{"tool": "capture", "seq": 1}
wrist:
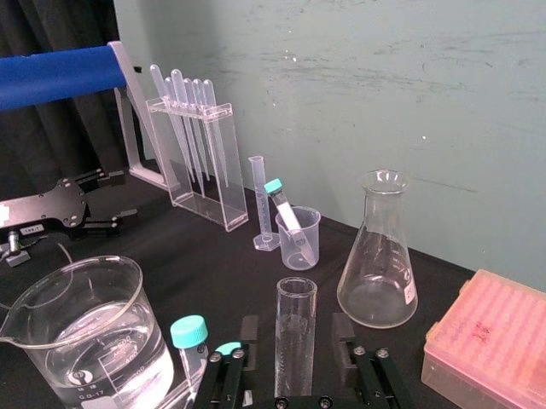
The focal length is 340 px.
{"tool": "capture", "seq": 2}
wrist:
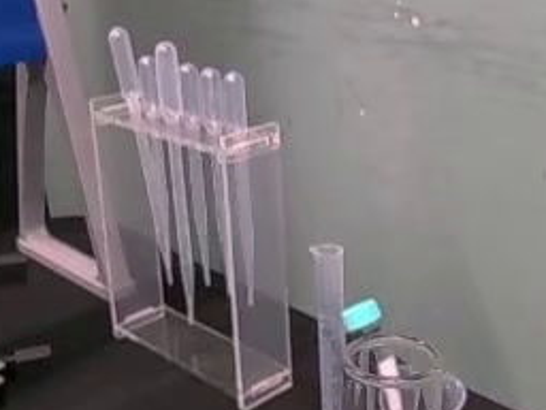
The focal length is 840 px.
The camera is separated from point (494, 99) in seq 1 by 53.5 centimetres.
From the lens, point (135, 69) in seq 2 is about 60.3 centimetres away.
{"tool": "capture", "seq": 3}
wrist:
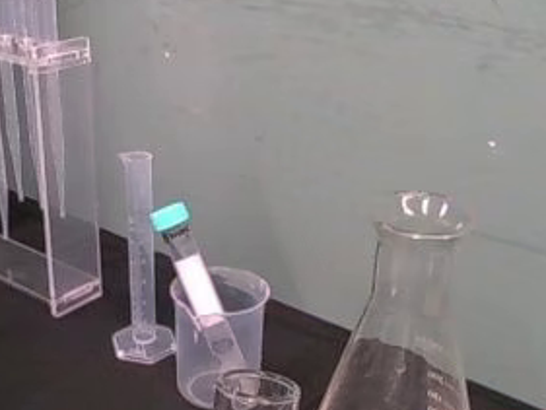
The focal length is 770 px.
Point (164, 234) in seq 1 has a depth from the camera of 53.6 centimetres.
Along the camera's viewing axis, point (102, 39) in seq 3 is 98.4 centimetres out.
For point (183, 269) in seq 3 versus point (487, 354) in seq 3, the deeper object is point (487, 354) in seq 3.
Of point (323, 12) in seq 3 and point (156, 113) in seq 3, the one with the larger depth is point (156, 113) in seq 3.
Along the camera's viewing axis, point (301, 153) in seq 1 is 89.1 centimetres out.
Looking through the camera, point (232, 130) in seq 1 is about 48.3 centimetres away.
